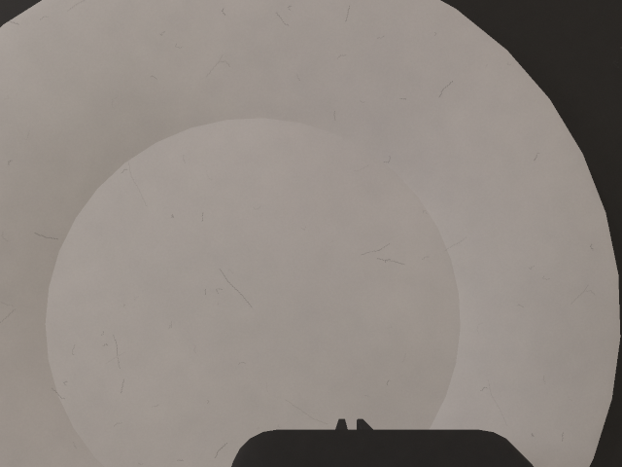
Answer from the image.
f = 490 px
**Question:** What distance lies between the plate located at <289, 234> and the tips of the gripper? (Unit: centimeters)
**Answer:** Estimated at 6.9 cm.

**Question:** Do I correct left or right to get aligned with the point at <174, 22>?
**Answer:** Confirmed: left.

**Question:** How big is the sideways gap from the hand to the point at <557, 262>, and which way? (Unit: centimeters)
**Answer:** 7.8 cm right, roughly.

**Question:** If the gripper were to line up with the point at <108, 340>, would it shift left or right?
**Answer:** The point at <108, 340>? left.

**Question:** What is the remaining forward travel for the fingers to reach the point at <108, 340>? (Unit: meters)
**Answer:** About 0.024 m along the axis.

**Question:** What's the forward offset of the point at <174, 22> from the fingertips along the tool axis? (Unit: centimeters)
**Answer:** Approx. 1.3 cm.

